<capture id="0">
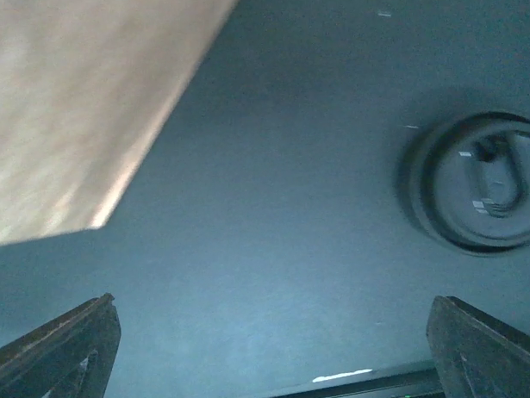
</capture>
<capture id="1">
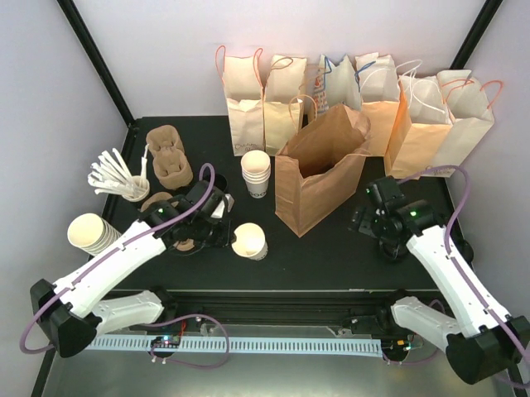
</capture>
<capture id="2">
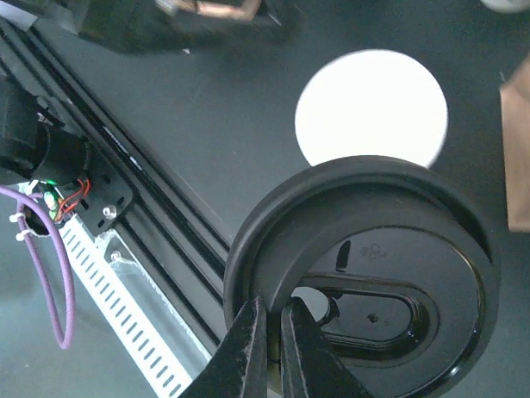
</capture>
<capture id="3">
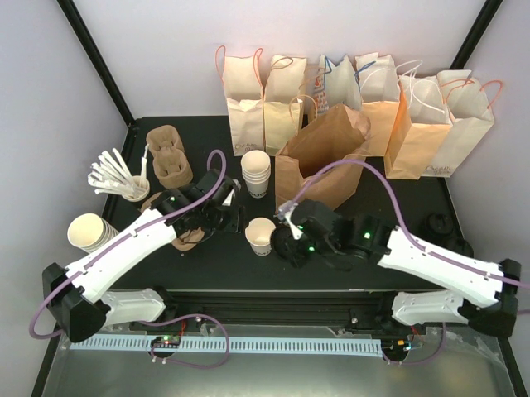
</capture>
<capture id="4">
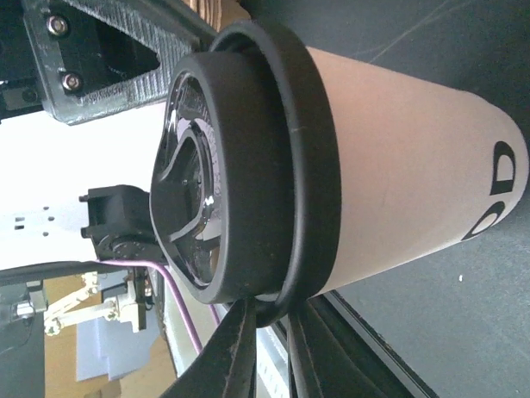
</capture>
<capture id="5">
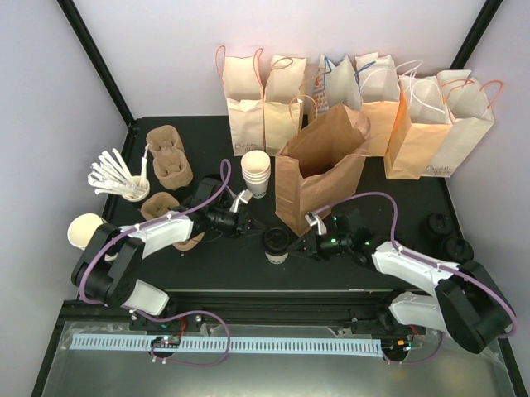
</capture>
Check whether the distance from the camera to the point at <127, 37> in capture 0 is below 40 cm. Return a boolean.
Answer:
true
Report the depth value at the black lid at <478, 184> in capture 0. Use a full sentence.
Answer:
The black lid at <478, 184> in capture 0 sits about 19 cm away.
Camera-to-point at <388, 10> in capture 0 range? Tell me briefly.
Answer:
24 cm or so.
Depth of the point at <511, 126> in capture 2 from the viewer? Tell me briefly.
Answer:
27 cm.
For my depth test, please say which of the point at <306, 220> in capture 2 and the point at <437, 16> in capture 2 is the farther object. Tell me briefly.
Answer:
I think the point at <437, 16> in capture 2.
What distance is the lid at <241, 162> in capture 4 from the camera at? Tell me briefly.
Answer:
Depth: 7 cm.
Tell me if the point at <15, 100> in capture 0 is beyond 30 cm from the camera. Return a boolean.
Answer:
false
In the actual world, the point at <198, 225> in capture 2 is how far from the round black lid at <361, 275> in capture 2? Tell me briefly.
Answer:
Estimated: 27 cm.
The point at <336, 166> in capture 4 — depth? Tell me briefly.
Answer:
It's roughly 7 cm from the lens.
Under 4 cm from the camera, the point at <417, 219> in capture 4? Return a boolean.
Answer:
false
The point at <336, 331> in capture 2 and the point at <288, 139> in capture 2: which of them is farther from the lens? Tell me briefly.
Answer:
It would be the point at <288, 139> in capture 2.
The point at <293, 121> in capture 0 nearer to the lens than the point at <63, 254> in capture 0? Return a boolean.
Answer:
true
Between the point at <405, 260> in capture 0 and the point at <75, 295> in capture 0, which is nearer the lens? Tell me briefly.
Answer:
The point at <405, 260> in capture 0 is nearer.
